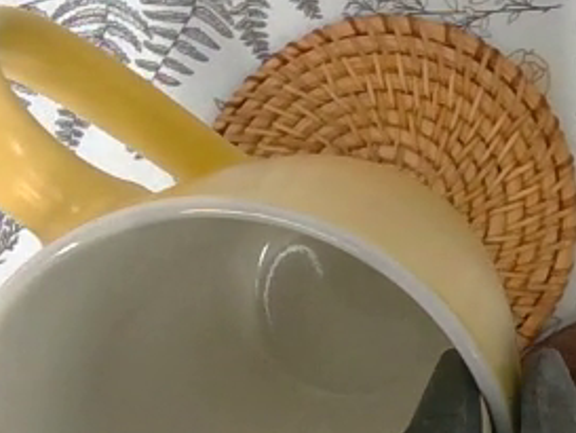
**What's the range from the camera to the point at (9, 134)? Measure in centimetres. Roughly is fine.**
From the lens, the point at (9, 134) is about 14 centimetres away.

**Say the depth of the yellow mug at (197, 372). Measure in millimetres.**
From the lens, the yellow mug at (197, 372) is about 177 millimetres away.

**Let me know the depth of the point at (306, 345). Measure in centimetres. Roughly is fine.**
From the lens, the point at (306, 345) is about 19 centimetres away.

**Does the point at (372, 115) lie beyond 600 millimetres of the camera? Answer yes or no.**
No.

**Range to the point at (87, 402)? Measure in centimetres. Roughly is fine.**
The point at (87, 402) has a depth from the camera of 16 centimetres.

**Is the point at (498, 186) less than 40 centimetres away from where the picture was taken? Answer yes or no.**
Yes.

